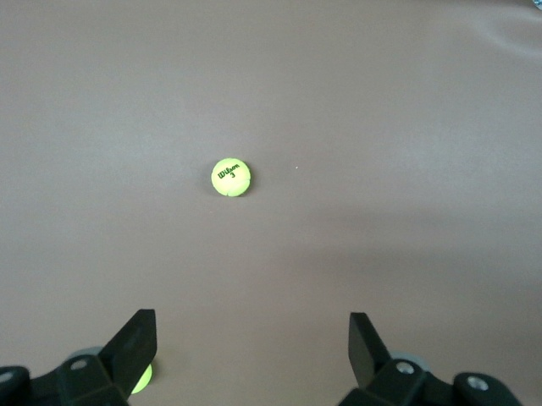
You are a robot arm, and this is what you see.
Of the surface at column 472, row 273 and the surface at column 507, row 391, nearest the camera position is the surface at column 507, row 391.
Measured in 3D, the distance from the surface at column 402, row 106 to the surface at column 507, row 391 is 60.4 centimetres.
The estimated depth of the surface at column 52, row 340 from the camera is 64.4 centimetres.
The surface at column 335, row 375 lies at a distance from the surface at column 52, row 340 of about 56.8 centimetres.
